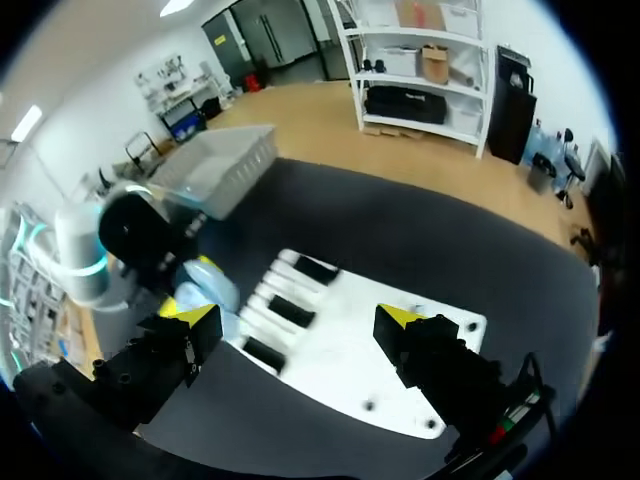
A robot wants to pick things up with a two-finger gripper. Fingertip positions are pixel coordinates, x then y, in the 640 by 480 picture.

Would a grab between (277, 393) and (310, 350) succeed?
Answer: No

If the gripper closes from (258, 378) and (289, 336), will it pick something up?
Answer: Yes

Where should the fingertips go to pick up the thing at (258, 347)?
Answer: [[259, 368], [277, 340]]

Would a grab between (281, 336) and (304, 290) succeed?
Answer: Yes

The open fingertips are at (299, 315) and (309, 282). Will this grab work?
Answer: No

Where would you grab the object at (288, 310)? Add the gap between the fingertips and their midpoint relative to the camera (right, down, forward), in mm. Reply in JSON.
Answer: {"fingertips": [[284, 328], [300, 297]], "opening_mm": 44, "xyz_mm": [-17, 97, 245]}

